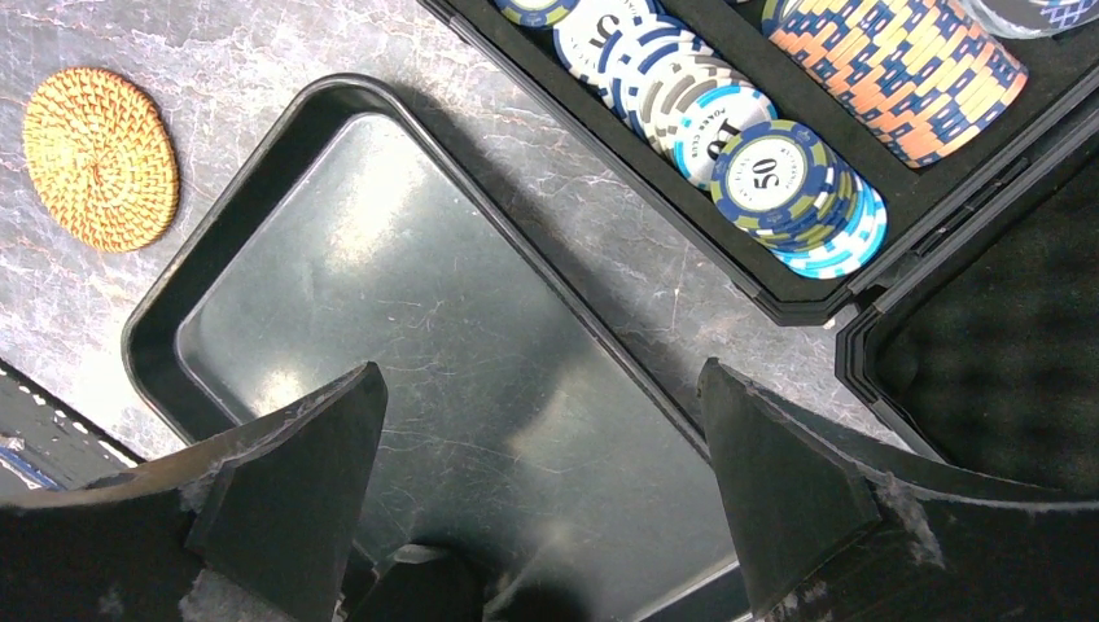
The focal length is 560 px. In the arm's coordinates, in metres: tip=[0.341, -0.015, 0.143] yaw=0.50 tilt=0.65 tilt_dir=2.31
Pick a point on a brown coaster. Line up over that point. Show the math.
Brown coaster: at (97, 148)
Spot straight below the gripper: (592, 279)
Offset right in the image ≈ -0.275 m
Offset up in the image ≈ 0.064 m
Image right, in the arm's axes = (cos(yaw), sin(yaw)) = (cos(0.50), sin(0.50)) = (0.878, 0.479)
Image up, in the arm's axes = (-sin(yaw), cos(yaw)) = (-0.479, 0.878)
Move = offset right · image right + offset up · image up = -0.275 · (0.878, 0.479) + 0.064 · (-0.479, 0.878) = (-0.272, -0.076) m
Target = tip + move = (0.341, -0.015) + (-0.272, -0.076) = (0.069, -0.091) m
Distance to move = √((-0.272)² + (-0.076)²) = 0.282 m
Lined up to begin with (within 0.02 m)? 0.282 ≥ 0.02, so no
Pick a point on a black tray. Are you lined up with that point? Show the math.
Black tray: at (353, 259)
Spot straight below the gripper: (592, 279)
Offset right in the image ≈ -0.129 m
Offset up in the image ≈ 0.006 m
Image right, in the arm's axes = (cos(yaw), sin(yaw)) = (cos(0.50), sin(0.50)) = (0.878, 0.479)
Image up, in the arm's axes = (-sin(yaw), cos(yaw)) = (-0.479, 0.878)
Move = offset right · image right + offset up · image up = -0.129 · (0.878, 0.479) + 0.006 · (-0.479, 0.878) = (-0.116, -0.057) m
Target = tip + move = (0.341, -0.015) + (-0.116, -0.057) = (0.225, -0.072) m
Distance to move = √((-0.116)² + (-0.057)²) = 0.129 m
Lined up (within 0.02 m)? 0.129 ≥ 0.02, so no
